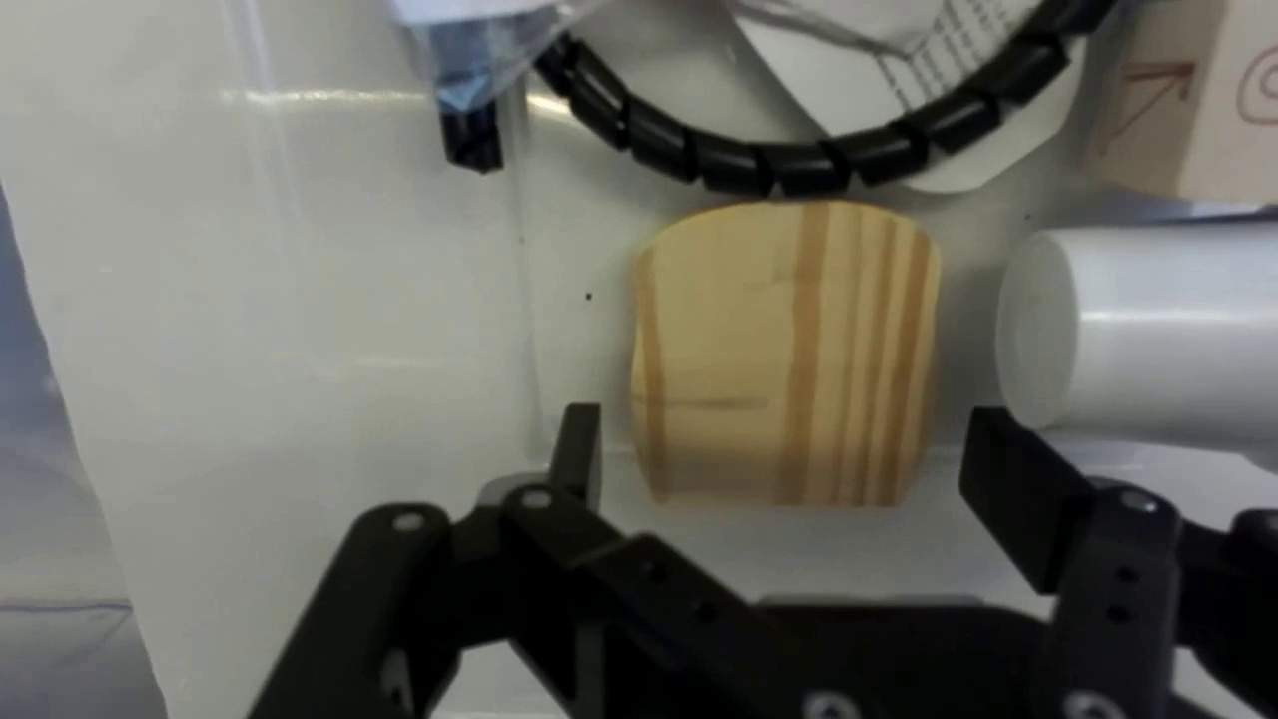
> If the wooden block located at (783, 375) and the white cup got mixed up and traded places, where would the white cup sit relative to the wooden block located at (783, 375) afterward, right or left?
Left.
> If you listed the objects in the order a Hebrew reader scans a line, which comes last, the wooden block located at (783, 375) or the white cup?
The wooden block.
